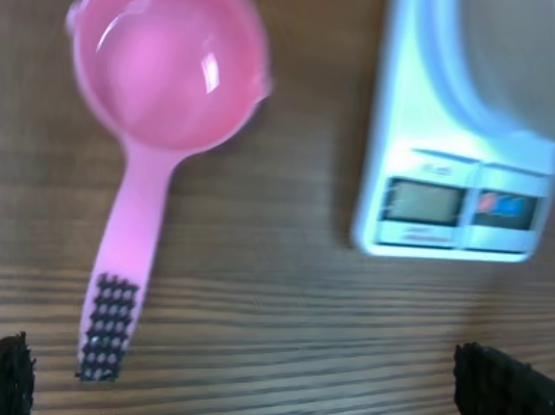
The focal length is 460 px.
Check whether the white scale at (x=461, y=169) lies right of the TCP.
Yes.
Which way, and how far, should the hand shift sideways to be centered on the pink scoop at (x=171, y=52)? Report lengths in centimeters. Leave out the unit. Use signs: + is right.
-3.6
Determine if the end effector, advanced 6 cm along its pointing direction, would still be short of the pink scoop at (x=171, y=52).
Yes.
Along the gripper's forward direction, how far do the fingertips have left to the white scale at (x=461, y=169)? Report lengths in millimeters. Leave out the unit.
175
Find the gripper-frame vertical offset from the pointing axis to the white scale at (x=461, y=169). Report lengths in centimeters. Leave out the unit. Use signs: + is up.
-2.6
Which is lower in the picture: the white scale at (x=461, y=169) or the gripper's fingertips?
The gripper's fingertips.
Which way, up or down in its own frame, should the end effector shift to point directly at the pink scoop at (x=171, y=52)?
up
